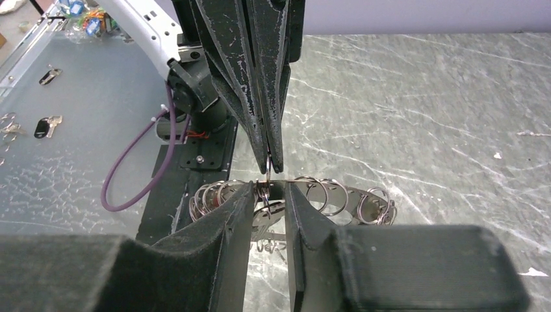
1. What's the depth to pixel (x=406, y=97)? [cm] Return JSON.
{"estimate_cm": 53.0}
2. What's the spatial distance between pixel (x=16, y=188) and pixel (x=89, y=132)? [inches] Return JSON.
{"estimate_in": 5.5}
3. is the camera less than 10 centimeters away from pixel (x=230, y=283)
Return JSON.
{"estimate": true}
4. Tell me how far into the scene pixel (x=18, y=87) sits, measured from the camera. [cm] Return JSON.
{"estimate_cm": 60.0}
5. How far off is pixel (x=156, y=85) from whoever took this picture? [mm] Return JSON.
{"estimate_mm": 576}
